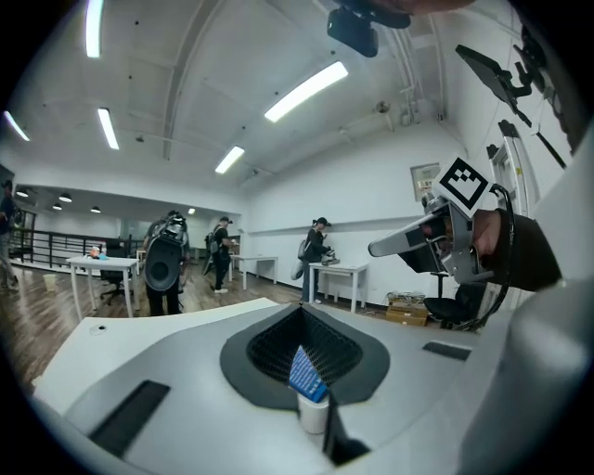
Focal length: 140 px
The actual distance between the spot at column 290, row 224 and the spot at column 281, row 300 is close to 5.7 feet.
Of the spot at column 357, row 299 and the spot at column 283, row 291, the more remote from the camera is the spot at column 283, row 291.
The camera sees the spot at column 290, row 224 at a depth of 11.0 feet.
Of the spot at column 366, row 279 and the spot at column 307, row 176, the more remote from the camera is the spot at column 307, row 176.
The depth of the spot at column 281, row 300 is 8.3 feet.
